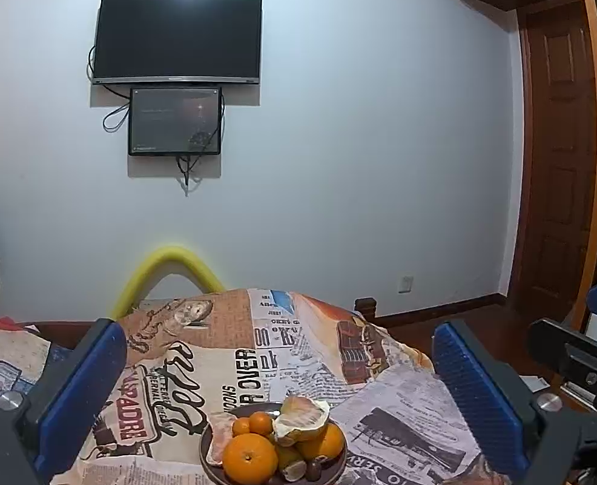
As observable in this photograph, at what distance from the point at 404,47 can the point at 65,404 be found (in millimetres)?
2085

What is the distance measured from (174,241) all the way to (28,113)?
91.3 cm

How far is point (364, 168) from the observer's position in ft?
5.991

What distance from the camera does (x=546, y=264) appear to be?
1957 millimetres

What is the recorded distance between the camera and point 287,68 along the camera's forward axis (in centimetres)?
158.8

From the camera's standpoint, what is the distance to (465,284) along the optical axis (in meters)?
2.264

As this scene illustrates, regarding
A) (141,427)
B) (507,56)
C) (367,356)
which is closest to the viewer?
(141,427)

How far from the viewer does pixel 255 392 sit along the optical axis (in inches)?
24.31

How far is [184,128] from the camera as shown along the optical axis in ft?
4.720

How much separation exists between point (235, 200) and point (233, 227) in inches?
4.83

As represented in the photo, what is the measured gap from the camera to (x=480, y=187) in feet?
6.931

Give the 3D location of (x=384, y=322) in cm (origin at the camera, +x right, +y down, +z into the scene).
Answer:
(49.2, 46.1, 207.3)

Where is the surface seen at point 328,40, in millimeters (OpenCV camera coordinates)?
(155, -976, 1616)

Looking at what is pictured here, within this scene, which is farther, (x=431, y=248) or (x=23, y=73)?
(x=431, y=248)

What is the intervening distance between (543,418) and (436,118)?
2097 mm

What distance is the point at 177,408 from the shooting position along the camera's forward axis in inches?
21.05

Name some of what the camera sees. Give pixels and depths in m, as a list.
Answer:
- smaller screen [175,121]: 1.419 m
- yellow foam tube [172,257]: 1.591 m
- newspaper-print cloth [184,480]: 0.377 m
- large orange [250,459]: 0.376 m
- television [178,38]: 1.339 m

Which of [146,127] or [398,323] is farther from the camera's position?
[398,323]
